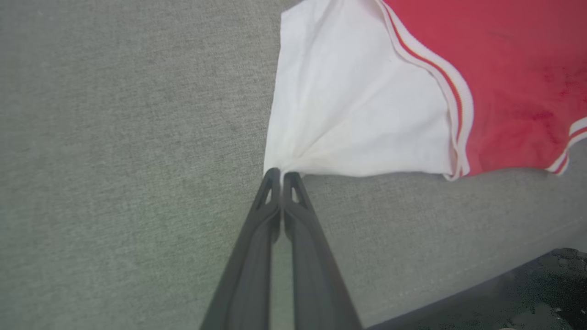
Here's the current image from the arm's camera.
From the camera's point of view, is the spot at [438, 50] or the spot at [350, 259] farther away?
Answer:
spot at [438, 50]
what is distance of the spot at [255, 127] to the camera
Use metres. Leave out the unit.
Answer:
0.133
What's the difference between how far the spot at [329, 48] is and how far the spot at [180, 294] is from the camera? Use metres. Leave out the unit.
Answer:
0.029
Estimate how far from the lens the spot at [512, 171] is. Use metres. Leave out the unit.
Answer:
0.139
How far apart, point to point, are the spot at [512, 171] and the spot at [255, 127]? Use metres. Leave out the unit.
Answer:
0.165
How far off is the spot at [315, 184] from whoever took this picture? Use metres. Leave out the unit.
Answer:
0.129
